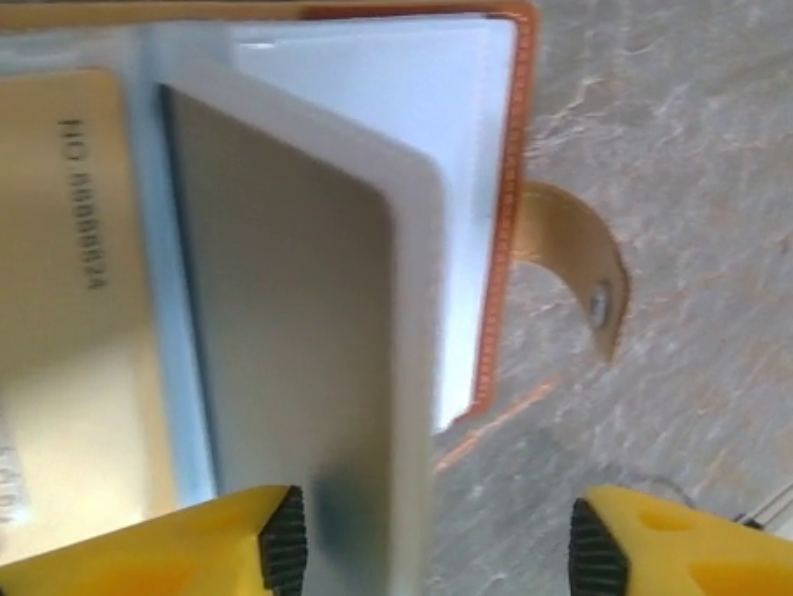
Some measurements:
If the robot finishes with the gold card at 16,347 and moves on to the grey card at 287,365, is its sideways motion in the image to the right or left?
right
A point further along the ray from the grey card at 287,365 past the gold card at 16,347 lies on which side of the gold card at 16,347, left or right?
left
